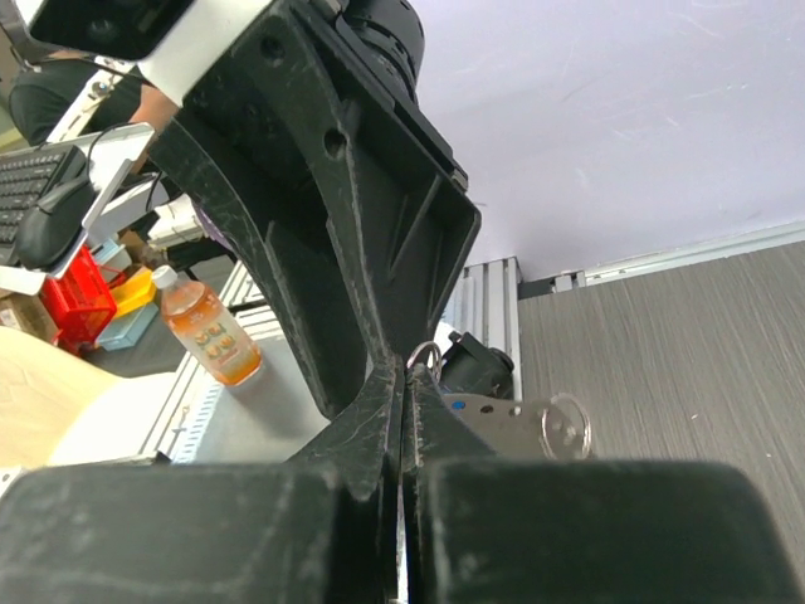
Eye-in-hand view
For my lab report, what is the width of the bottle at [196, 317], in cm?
7.3
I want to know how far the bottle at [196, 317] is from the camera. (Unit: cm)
74.8
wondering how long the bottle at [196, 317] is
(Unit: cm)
20.3
